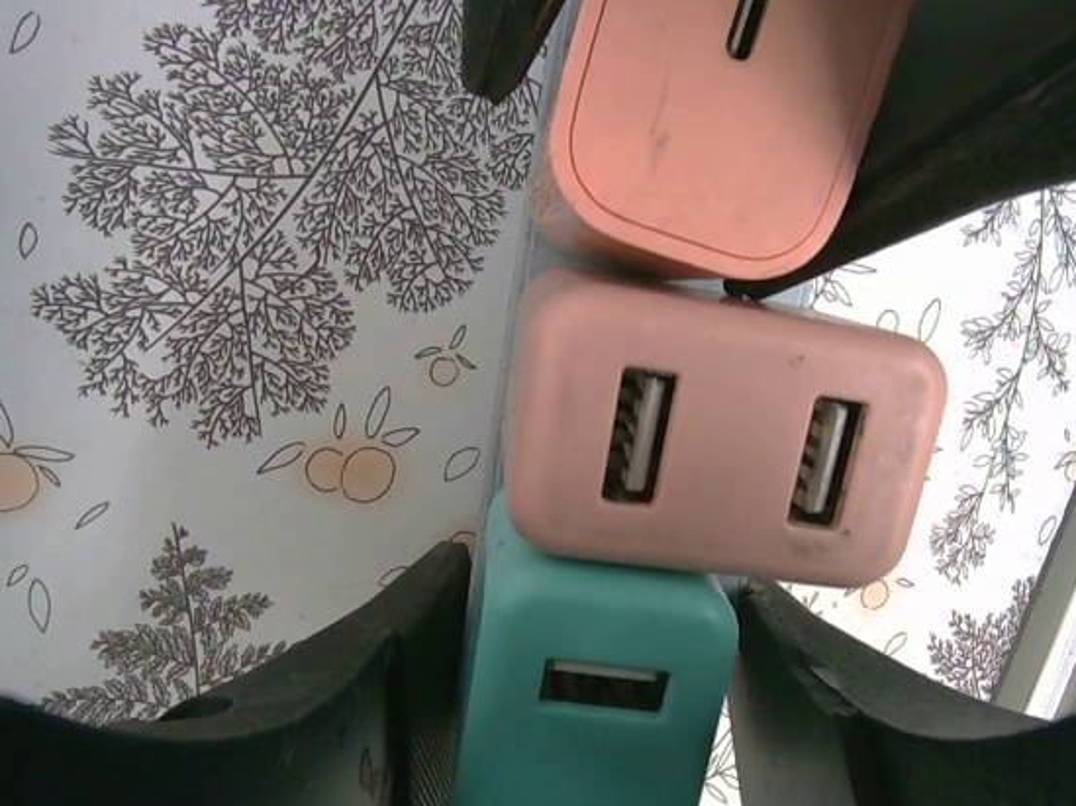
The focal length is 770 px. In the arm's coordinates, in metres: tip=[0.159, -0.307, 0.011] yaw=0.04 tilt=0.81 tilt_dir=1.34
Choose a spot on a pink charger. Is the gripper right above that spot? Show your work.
Pink charger: pixel (696, 432)
Spot straight below the gripper: (579, 553)
Error right in the image ≈ -0.009 m (as if seen from straight overhead; perspective puts the point's pixel right of the landing spot)
Error up in the image ≈ 0.029 m
Image right, in the arm's axes = (cos(yaw), sin(yaw)) = (cos(0.04), sin(0.04)) = (0.999, 0.040)
Image up, in the arm's axes = (-sin(yaw), cos(yaw)) = (-0.040, 0.999)
Move = error right × image right + error up × image up = -0.009 × (0.999, 0.040) + 0.029 × (-0.040, 0.999) = (-0.010, 0.029) m
Goal = tip + move = (0.159, -0.307) + (-0.010, 0.029) = (0.149, -0.278) m
Length of the move = √((-0.010)² + 0.029²) = 0.031 m
Lined up (within 0.02 m)? 0.031 ≥ 0.02, so no
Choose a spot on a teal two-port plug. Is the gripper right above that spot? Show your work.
Teal two-port plug: pixel (600, 663)
Spot straight below the gripper: (579, 553)
Error right in the image ≈ -0.015 m (as if seen from straight overhead; perspective puts the point's pixel right of the landing spot)
Error up in the image ≈ 0.003 m
Image right, in the arm's axes = (cos(yaw), sin(yaw)) = (cos(0.04), sin(0.04)) = (0.999, 0.040)
Image up, in the arm's axes = (-sin(yaw), cos(yaw)) = (-0.040, 0.999)
Move = error right × image right + error up × image up = -0.015 × (0.999, 0.040) + 0.003 × (-0.040, 0.999) = (-0.015, 0.002) m
Goal = tip + move = (0.159, -0.307) + (-0.015, 0.002) = (0.144, -0.305) m
Length of the move = √((-0.015)² + 0.002²) = 0.015 m
Lined up (within 0.02 m)? 0.015 < 0.02, so yes
